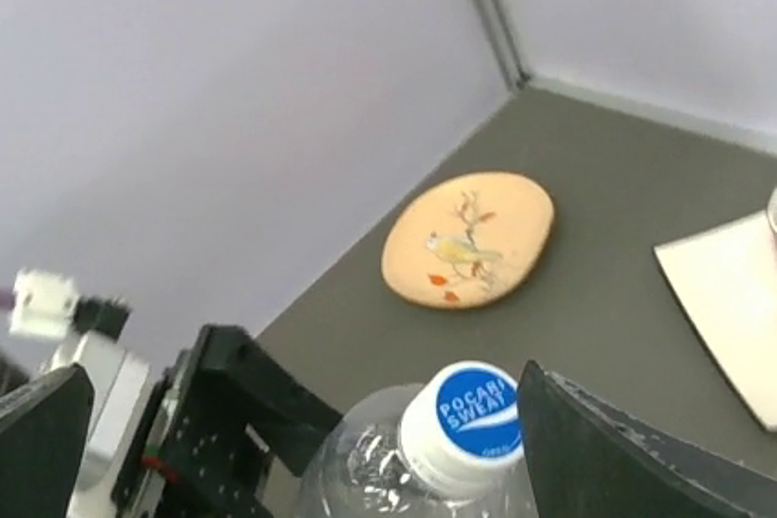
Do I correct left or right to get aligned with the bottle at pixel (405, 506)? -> right
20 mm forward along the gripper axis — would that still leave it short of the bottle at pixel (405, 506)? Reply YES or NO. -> NO
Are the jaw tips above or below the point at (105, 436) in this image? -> above
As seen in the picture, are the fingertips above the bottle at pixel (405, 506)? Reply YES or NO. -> YES
